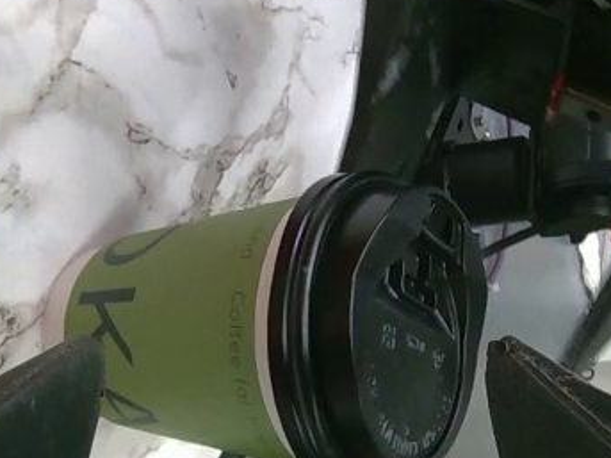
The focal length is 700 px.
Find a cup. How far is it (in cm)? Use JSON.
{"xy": [300, 330], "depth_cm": 16.1}
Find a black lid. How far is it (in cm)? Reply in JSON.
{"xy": [378, 275], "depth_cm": 17.0}
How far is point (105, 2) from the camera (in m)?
0.256
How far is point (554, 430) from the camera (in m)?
0.107
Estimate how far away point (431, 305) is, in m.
0.191
